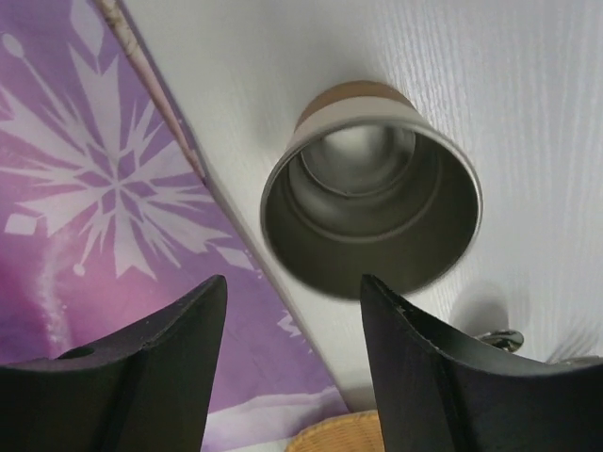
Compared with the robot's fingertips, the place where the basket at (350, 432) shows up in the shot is lower.
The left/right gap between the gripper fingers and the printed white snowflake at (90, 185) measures 12.3 cm left.
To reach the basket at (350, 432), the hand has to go right.
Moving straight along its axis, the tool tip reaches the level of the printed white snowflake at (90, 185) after 8.1 cm.
